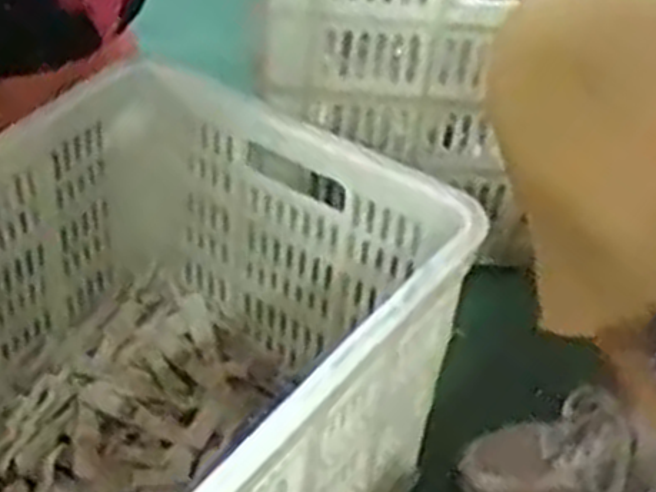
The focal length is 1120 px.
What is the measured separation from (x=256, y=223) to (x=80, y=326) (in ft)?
0.632

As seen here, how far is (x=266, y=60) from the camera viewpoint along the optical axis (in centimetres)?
114.5

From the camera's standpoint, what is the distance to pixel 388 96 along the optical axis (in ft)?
3.851

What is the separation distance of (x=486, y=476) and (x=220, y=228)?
0.336 metres

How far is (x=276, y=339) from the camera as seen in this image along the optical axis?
1095 mm

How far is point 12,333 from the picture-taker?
0.971 metres

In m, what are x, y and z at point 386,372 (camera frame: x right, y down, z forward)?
(0.043, 0.095, 0.838)

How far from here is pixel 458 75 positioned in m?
1.160

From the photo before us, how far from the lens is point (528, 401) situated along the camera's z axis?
3.358 ft

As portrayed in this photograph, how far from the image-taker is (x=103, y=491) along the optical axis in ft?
3.194

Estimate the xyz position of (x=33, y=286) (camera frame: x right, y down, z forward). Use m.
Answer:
(-0.263, 0.036, 0.978)

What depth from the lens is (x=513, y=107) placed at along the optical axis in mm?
895

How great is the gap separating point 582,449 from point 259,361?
31.1 cm

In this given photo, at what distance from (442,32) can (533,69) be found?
262mm

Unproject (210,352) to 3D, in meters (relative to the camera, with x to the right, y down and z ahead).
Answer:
(-0.116, 0.106, 1.102)

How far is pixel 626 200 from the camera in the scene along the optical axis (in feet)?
3.007
